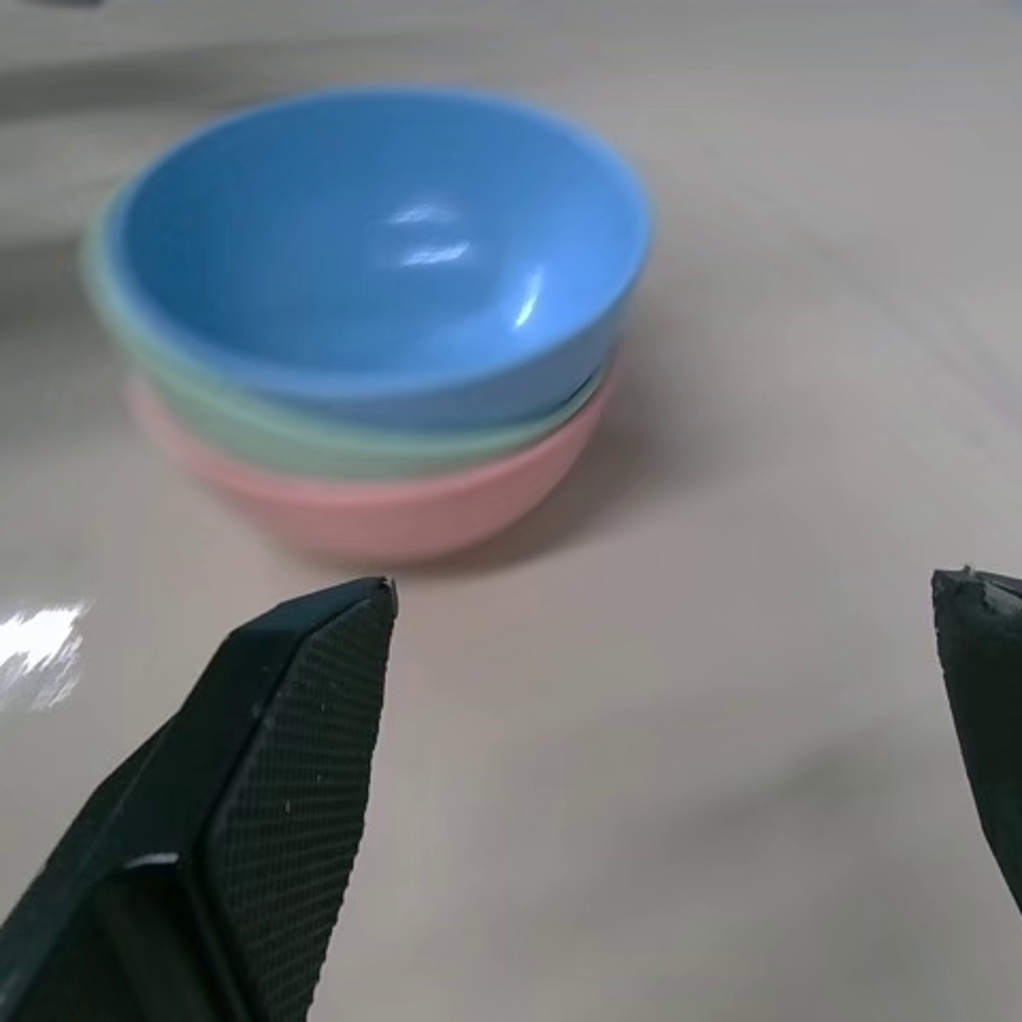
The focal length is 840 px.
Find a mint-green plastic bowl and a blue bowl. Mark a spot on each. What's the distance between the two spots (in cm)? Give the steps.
Mint-green plastic bowl: at (275, 437), depth ~ 18.7 cm
Blue bowl: at (422, 254), depth ~ 27.6 cm
Gap across the image ~ 7.0 cm
Depth gap = 27.6 - 18.7 = 8.9 cm
Distance = sqrt(gap across the image**2 + depth gap**2) = sqrt(7.0**2 + 8.9**2) = 11.3 cm
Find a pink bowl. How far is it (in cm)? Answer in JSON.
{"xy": [414, 520], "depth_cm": 20.5}
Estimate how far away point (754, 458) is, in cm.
28.7
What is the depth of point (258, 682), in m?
0.070
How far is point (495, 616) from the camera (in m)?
0.233
